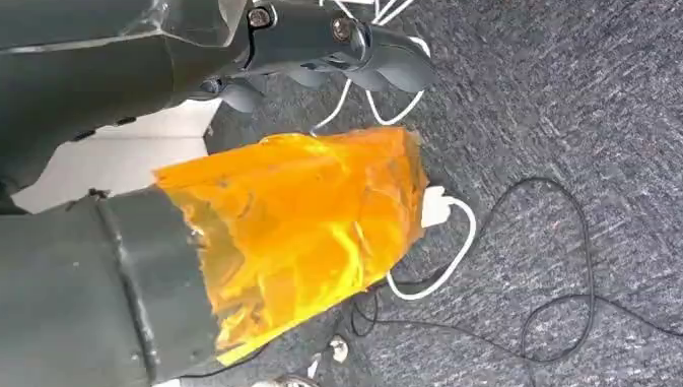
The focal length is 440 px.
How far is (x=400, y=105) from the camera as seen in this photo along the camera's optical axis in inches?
29.11

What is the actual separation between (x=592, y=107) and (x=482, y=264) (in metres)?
0.251

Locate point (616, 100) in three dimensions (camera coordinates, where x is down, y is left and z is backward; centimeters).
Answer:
(-10.8, -31.5, -51.4)

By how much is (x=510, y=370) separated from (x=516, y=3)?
1.640 ft

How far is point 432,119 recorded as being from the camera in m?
0.694

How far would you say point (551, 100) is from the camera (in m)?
0.566

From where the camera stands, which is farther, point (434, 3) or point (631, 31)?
point (434, 3)

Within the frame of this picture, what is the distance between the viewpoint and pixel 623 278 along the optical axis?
514mm

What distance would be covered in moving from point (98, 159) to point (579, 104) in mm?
1060

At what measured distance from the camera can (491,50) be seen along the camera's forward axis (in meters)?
0.620

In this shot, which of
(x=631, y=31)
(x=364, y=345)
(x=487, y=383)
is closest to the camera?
(x=631, y=31)

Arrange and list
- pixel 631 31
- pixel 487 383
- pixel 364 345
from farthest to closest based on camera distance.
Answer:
pixel 364 345 > pixel 487 383 > pixel 631 31

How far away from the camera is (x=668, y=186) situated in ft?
1.582

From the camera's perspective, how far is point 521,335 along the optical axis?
1.975 ft

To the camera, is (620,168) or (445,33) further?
(445,33)

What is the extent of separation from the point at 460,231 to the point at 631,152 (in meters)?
0.241

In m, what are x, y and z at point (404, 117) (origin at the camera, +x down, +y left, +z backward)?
(-0.127, -0.103, -0.732)

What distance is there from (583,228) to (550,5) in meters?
0.282

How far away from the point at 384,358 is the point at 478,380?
0.182 metres

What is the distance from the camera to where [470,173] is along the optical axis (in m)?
0.650

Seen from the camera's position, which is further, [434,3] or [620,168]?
[434,3]

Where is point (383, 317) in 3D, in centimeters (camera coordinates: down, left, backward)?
(22.0, -7.2, -77.9)

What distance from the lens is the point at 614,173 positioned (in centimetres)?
51.8
